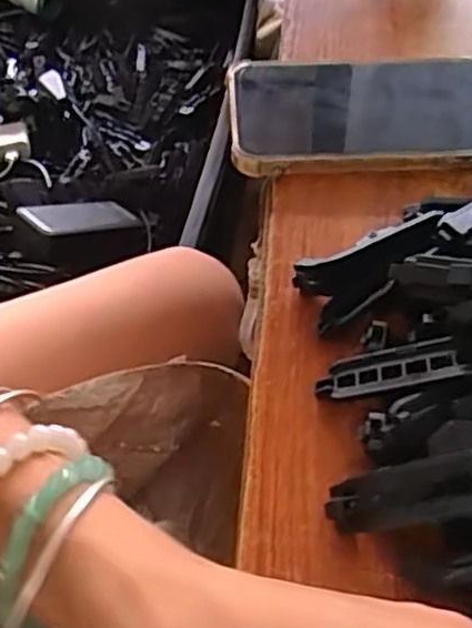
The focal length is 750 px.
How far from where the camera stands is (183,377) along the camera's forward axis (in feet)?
1.159

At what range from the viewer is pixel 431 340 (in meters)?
0.289

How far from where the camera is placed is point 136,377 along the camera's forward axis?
0.339 metres

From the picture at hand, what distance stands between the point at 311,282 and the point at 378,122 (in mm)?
110

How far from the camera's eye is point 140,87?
943 millimetres

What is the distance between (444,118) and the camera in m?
0.381

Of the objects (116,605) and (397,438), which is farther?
(397,438)

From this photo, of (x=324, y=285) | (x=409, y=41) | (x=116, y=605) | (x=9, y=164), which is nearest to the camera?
(x=116, y=605)

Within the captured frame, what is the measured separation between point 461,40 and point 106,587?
39.6 centimetres

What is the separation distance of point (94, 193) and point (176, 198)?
88mm

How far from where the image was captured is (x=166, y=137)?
88.7 cm

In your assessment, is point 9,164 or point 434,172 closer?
point 434,172

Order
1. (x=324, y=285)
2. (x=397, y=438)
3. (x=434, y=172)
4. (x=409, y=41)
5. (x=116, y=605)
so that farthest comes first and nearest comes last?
1. (x=409, y=41)
2. (x=434, y=172)
3. (x=324, y=285)
4. (x=397, y=438)
5. (x=116, y=605)

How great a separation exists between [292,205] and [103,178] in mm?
521

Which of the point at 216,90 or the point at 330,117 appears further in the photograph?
the point at 216,90

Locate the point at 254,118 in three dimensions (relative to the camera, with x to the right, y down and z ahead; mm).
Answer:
(10, -103, 386)

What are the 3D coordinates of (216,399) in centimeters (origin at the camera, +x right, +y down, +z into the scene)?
(-1.0, 4.3, 38.3)

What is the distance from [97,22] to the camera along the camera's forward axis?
3.454 feet

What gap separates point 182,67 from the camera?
96.7 cm

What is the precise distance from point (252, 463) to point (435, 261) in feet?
0.350

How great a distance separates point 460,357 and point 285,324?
0.249ft

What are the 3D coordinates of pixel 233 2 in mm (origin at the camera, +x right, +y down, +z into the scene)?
(-3, -420, 980)

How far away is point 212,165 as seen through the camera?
2.617 ft
